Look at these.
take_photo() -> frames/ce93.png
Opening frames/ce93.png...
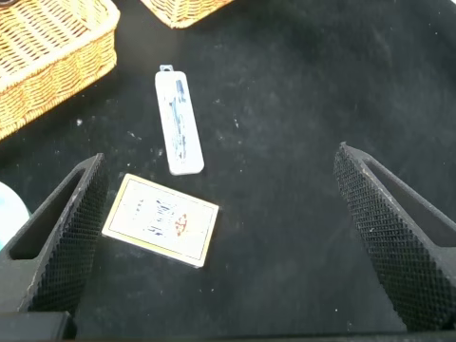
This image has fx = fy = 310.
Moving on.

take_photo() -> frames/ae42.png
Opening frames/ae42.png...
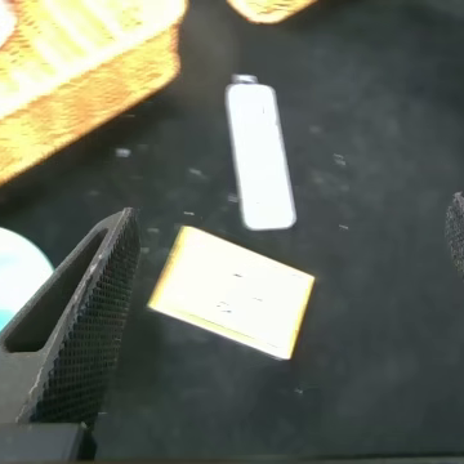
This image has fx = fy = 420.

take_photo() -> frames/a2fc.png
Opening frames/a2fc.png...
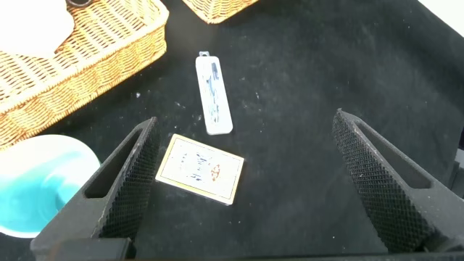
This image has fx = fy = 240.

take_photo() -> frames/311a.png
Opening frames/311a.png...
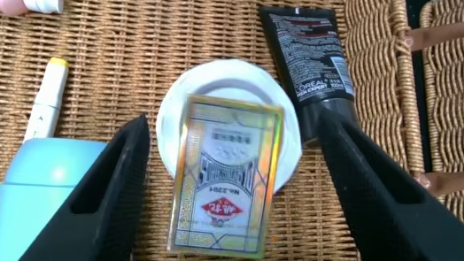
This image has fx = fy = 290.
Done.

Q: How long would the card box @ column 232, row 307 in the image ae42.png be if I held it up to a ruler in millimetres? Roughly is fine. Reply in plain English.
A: The object referred to as the card box @ column 232, row 307 in the image ae42.png is roughly 100 mm long.
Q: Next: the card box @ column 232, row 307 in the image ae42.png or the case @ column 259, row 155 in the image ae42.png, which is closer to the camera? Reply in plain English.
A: Weighing the card box @ column 232, row 307 in the image ae42.png against the case @ column 259, row 155 in the image ae42.png for camera distance, the nearer is the card box.
